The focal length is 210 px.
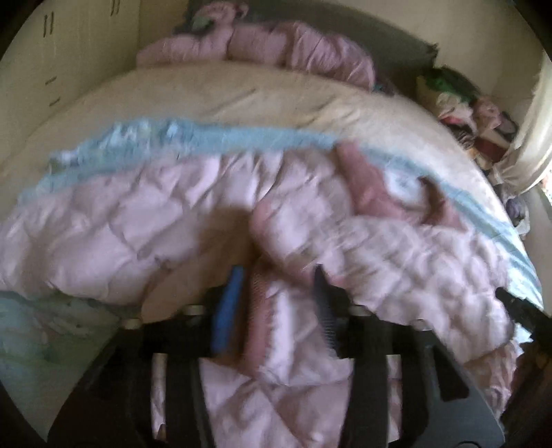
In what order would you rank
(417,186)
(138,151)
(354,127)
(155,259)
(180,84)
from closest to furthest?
1. (155,259)
2. (138,151)
3. (417,186)
4. (354,127)
5. (180,84)

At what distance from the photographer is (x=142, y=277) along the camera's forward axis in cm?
13.7

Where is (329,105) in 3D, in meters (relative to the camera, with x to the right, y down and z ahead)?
(0.166, -0.347, 0.566)

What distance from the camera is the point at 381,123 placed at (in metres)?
0.575

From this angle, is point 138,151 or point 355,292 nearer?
point 355,292

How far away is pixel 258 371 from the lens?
4.04 inches

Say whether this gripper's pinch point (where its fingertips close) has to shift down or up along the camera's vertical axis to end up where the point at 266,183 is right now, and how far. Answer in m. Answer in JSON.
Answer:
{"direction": "up", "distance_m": 0.075}

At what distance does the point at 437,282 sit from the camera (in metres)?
0.155

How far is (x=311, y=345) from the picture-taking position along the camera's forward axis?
11.9cm

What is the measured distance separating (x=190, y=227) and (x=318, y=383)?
0.162 m

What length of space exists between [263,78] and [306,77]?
0.249 m

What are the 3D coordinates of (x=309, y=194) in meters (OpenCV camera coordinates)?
(0.038, -0.029, 0.236)

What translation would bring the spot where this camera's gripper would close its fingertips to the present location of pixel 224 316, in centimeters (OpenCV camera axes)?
(-2.0, 0.4, -5.3)

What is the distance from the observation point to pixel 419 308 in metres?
0.137

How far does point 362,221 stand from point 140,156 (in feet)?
1.027

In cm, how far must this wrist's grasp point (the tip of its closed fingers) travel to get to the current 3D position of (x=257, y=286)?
1.6

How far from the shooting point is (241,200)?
210 millimetres

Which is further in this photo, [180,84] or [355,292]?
[180,84]

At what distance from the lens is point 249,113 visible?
0.432 meters

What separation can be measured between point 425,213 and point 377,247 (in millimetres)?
172

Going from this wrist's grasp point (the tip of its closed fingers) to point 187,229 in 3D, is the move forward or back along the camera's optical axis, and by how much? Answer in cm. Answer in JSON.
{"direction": "forward", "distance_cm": 4.4}

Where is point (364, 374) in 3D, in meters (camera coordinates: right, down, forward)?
(0.026, 0.045, 0.046)

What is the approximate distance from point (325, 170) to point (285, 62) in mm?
977

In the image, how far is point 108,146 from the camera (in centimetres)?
27.1

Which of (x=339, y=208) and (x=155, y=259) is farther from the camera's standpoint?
(x=339, y=208)

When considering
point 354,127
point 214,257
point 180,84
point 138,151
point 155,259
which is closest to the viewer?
point 155,259

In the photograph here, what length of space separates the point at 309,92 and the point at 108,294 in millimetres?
771
